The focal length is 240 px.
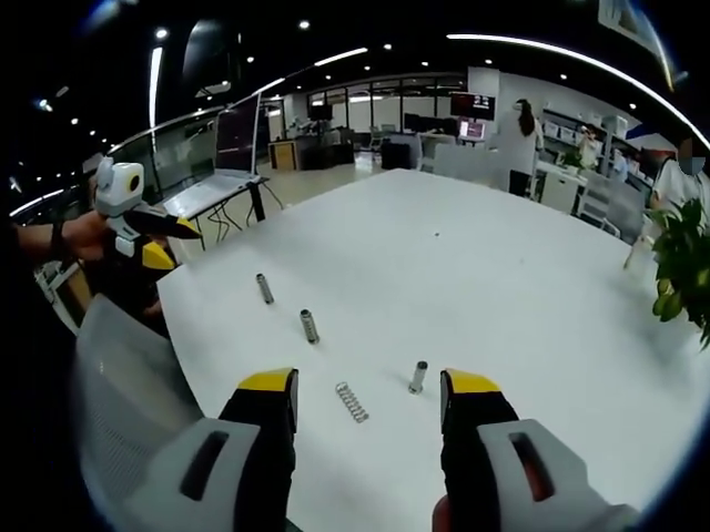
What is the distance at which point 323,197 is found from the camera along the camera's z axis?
822mm

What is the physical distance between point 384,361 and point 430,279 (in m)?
0.190

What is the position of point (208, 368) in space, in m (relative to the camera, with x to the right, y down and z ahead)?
(-0.233, 0.146, 0.272)

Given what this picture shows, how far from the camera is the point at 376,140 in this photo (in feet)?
15.946

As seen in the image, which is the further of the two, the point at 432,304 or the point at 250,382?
the point at 432,304

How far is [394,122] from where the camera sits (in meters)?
4.976

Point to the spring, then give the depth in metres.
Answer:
[352,401], 0.243 metres

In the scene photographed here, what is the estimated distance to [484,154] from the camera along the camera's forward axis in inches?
42.98

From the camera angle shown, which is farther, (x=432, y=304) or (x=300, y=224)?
(x=300, y=224)

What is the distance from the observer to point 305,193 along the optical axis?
3.341 meters

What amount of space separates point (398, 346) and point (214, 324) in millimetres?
312

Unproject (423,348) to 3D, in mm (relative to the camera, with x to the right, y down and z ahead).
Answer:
(80, 106, 301)

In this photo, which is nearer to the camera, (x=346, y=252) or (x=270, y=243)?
(x=346, y=252)

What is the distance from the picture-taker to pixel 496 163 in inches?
42.67

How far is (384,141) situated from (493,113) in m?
2.652

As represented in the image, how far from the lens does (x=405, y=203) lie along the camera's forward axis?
73.9cm

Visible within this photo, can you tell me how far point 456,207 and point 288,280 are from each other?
0.566 m

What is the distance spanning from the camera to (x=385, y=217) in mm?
648
